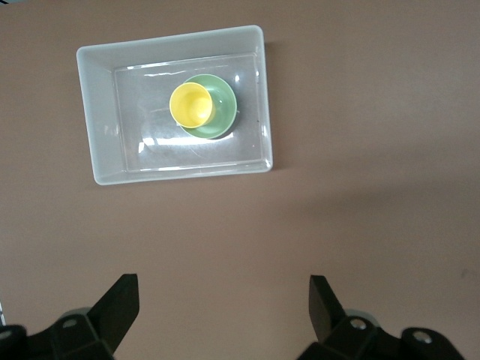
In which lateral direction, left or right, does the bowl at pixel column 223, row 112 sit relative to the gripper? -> left
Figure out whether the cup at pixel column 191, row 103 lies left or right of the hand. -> left
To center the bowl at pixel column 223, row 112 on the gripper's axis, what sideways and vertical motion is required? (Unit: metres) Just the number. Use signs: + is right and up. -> (-0.025, 0.159)
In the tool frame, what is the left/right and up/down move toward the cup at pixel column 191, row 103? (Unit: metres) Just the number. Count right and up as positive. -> (-0.081, 0.172)
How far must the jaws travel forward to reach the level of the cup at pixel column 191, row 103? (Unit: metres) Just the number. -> 0.370
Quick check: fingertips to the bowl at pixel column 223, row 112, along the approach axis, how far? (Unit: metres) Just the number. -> 0.392
